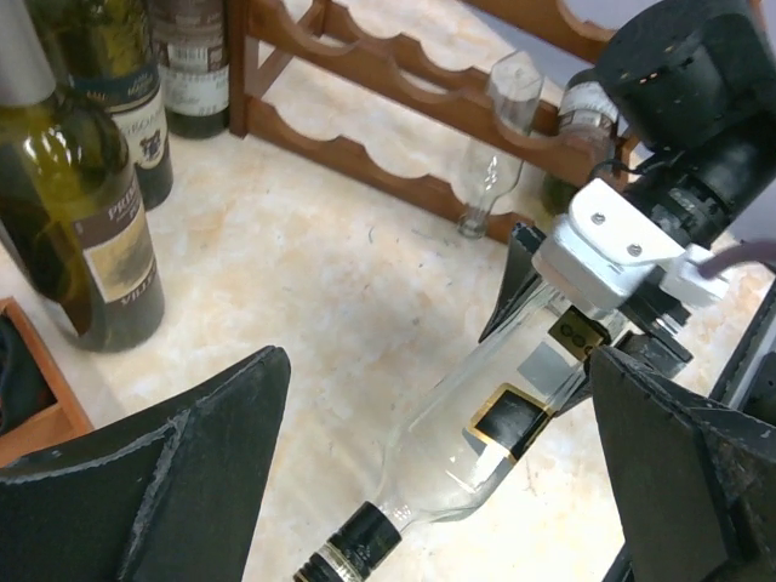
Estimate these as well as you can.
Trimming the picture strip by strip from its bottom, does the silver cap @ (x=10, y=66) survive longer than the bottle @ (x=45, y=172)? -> yes
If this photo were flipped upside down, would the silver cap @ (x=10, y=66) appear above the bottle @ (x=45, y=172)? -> no
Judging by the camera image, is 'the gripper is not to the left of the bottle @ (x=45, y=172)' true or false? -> true
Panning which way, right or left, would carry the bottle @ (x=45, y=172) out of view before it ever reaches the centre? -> right
